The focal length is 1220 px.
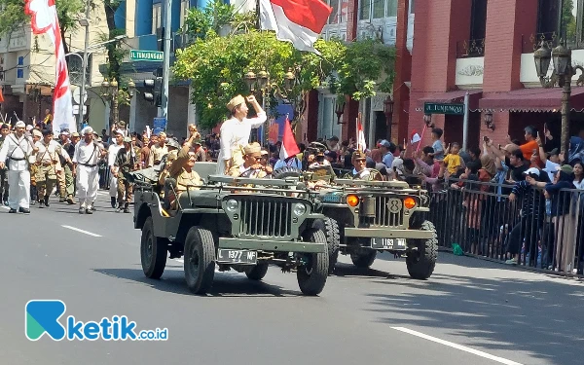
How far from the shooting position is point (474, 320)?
12.2 metres

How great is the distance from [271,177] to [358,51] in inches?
743

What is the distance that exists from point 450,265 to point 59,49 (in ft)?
54.1

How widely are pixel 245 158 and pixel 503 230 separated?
6.60 meters

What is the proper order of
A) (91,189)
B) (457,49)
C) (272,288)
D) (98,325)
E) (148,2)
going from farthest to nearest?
(148,2) > (457,49) > (91,189) > (272,288) > (98,325)

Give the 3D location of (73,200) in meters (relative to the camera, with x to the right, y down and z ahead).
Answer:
(-5.41, 0.46, 30.30)

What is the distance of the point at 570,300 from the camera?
1474cm

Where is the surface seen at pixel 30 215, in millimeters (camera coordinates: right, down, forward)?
(-5289, 670, 24750)

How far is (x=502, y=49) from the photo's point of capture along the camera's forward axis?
94.0ft

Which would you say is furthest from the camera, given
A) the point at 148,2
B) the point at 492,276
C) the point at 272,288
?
the point at 148,2

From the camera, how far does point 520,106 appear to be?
25734 millimetres

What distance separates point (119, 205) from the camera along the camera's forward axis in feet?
91.4

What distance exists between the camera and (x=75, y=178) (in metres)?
29.0

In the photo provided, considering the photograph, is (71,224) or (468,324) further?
(71,224)

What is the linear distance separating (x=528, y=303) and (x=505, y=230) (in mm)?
5267

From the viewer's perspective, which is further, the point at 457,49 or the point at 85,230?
the point at 457,49

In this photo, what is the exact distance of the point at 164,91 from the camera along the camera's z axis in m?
35.8

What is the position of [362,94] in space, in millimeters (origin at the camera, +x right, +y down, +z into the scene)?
(1917, -2379, 33219)

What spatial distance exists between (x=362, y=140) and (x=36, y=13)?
462 inches

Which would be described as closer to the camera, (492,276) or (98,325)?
(98,325)

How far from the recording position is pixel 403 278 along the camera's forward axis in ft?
52.7

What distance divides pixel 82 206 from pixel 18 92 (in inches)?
1873

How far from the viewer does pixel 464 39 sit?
31.0 meters
